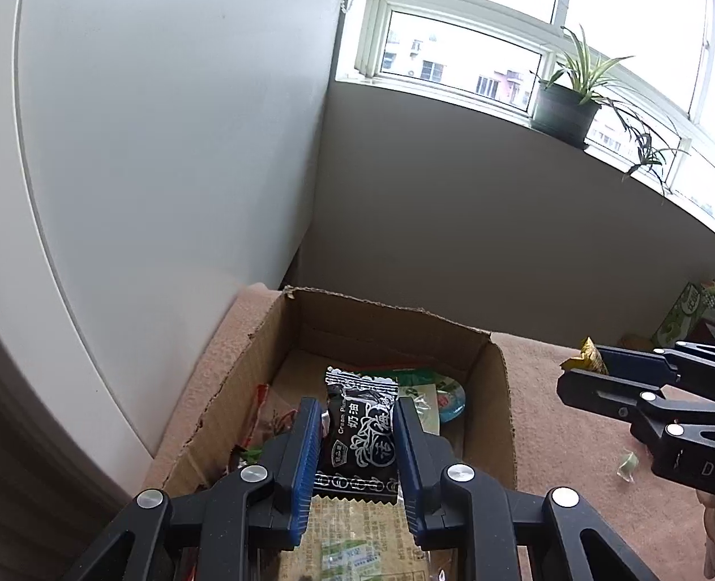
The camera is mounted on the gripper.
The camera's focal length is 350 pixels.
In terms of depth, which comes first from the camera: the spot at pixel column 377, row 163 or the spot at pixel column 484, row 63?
the spot at pixel column 377, row 163

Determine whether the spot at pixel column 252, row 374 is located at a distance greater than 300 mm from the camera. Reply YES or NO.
NO

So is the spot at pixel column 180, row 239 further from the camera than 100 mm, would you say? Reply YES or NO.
YES

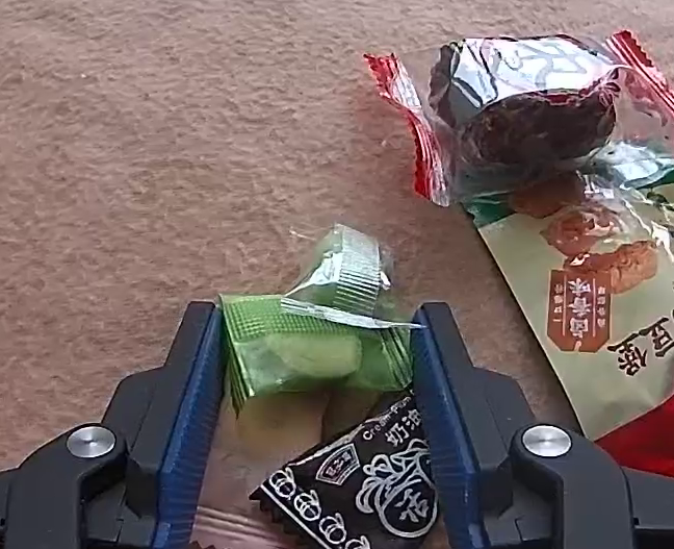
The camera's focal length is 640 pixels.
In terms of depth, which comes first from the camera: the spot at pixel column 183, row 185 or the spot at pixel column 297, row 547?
the spot at pixel column 297, row 547

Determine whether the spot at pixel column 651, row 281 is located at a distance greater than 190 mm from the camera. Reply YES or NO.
NO

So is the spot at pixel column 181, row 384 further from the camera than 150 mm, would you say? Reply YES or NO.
NO

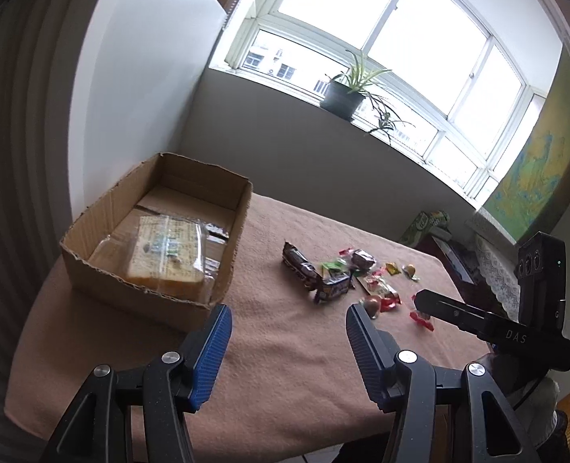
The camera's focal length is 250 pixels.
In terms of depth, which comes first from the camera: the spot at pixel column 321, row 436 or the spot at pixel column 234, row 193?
the spot at pixel column 321, row 436

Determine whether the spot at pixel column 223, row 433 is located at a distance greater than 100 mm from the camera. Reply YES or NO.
YES

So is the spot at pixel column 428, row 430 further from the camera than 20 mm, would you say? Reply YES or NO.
YES

